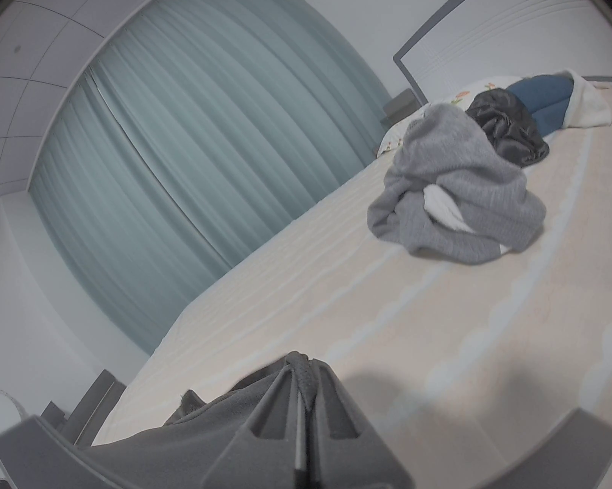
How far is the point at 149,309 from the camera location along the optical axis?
151.2cm

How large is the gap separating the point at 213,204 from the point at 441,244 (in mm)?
1380

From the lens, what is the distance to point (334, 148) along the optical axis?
1.256 metres

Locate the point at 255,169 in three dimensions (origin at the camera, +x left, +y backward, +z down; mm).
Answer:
(332, -1239, -495)

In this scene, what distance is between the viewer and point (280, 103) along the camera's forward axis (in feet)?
3.708

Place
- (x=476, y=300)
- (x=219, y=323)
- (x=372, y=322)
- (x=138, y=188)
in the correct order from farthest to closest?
(x=138, y=188) → (x=219, y=323) → (x=372, y=322) → (x=476, y=300)

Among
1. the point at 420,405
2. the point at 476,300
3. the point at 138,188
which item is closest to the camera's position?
the point at 420,405

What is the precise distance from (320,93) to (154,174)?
1.279 metres

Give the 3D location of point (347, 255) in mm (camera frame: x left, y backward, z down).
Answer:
(-67, -315, 17)

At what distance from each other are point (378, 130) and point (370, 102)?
0.213 m

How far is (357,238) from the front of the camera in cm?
34.1

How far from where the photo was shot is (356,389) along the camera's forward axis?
0.120 metres

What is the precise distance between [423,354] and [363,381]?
4.9cm

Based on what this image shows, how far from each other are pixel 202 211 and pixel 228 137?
1.743 feet

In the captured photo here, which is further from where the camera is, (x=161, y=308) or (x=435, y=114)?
(x=161, y=308)

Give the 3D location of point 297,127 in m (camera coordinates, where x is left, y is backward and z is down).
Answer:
(0.055, -1.191, -0.770)

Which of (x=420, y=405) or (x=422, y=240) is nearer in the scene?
(x=420, y=405)

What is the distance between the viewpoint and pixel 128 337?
1567 mm

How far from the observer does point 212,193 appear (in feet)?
4.112

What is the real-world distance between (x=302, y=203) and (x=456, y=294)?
1.244 meters

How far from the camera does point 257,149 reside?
1.203 meters

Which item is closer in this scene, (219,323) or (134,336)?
(219,323)

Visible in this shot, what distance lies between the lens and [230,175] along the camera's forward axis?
4.039ft
